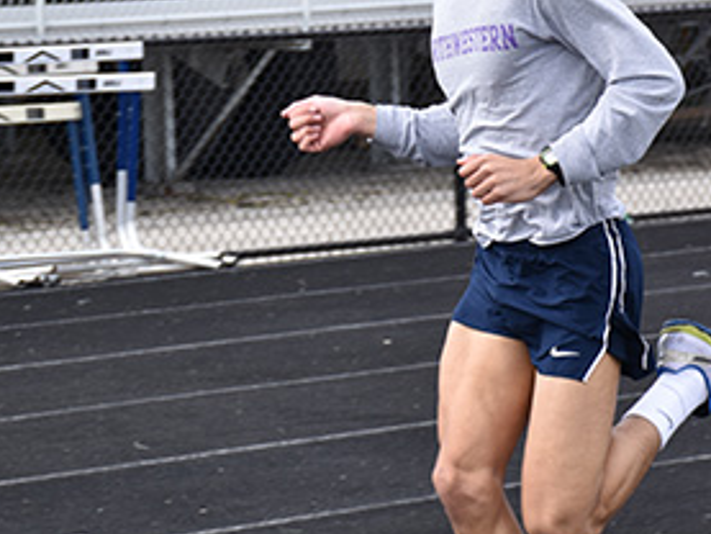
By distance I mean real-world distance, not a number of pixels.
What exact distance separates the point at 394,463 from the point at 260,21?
1291 centimetres

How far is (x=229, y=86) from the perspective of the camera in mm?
23251

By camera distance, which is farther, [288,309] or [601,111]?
[288,309]

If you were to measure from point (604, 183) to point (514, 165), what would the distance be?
0.39 metres

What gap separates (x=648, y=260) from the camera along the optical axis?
55.4ft

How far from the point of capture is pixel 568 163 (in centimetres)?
582

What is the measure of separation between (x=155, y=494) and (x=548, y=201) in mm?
3709

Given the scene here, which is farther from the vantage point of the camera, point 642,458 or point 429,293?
point 429,293

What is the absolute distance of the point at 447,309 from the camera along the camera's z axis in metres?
14.7

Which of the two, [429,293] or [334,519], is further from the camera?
[429,293]

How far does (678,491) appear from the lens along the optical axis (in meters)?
9.33

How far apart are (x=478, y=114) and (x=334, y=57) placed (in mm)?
17657

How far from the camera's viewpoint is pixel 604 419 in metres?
6.14

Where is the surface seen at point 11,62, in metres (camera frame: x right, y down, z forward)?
(-1.59, -0.95, 16.50)

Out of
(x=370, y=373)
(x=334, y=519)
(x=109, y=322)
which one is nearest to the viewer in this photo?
(x=334, y=519)

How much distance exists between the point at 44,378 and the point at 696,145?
1376 centimetres

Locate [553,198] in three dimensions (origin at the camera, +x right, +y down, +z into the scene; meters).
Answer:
(0.34, -0.12, 6.12)

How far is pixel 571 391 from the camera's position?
606 centimetres

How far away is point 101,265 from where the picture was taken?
16951mm

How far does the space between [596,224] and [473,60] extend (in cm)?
35

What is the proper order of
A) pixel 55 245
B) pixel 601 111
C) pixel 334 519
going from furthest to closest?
pixel 55 245
pixel 334 519
pixel 601 111

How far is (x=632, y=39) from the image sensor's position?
5.94m

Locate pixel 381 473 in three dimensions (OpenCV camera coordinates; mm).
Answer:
(71, 570, 9880)
